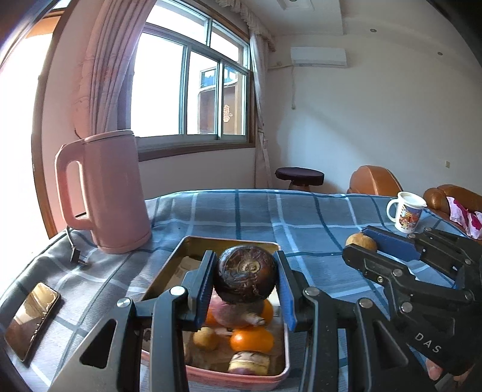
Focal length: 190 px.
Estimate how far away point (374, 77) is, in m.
1.561
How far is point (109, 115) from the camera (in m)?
0.676
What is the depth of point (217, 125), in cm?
181.1
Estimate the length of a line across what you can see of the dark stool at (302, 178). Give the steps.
True size ≈ 58.4 cm
Endpoints: (275, 176), (323, 181)
Size in the image = √((323 - 275)² + (181 - 176)²) = 48 px
